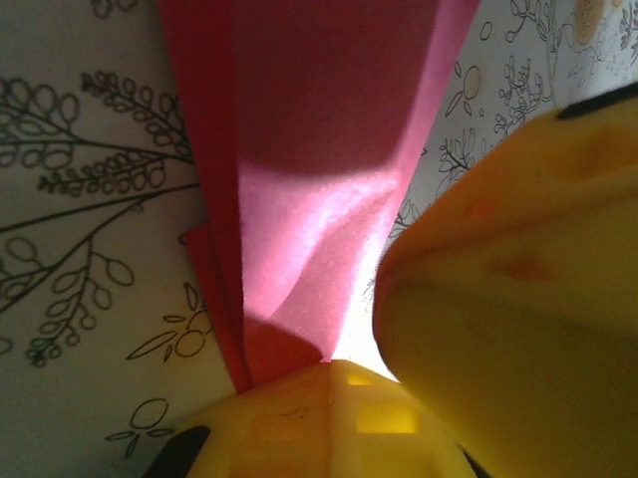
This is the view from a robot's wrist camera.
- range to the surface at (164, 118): 52 millimetres
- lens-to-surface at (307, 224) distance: 69 millimetres
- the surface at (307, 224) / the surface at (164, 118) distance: 28 millimetres
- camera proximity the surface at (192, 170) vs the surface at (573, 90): the surface at (192, 170)
